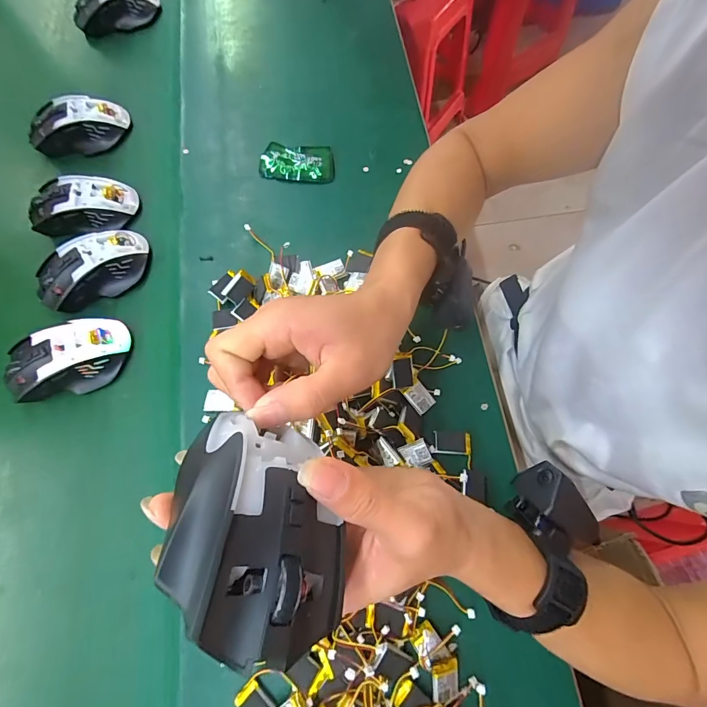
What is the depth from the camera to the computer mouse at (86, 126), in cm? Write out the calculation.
Opposite edges: (29, 128), (132, 123)
Real size across the line of sight ≈ 12.6 cm
Size in pixels = √((132 − 29)² + (128 − 123)²) = 103 px
Focal length ≈ 390 px
Depth = focal length × real size / size in pixels = 390 × 12.6 / 103 = 47.7 cm
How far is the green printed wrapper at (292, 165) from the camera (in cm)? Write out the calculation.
Opposite edges: (259, 160), (334, 166)
Real size across the line of sight ≈ 8.8 cm
Size in pixels = √((334 − 259)² + (166 − 160)²) = 75 px
Depth = focal length × real size / size in pixels = 390 × 8.8 / 75 = 45.8 cm
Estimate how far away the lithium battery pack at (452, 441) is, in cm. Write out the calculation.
Opposite edges: (433, 441), (471, 444)
Real size across the line of sight ≈ 3.4 cm
Size in pixels = √((471 − 433)² + (444 − 441)²) = 38 px
Depth = focal length × real size / size in pixels = 390 × 3.4 / 38 = 34.9 cm
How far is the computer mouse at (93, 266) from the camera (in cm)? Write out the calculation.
Opposite edges: (37, 290), (151, 249)
Real size across the line of sight ≈ 12.7 cm
Size in pixels = √((151 − 37)² + (290 − 249)²) = 121 px
Depth = focal length × real size / size in pixels = 390 × 12.7 / 121 = 40.9 cm
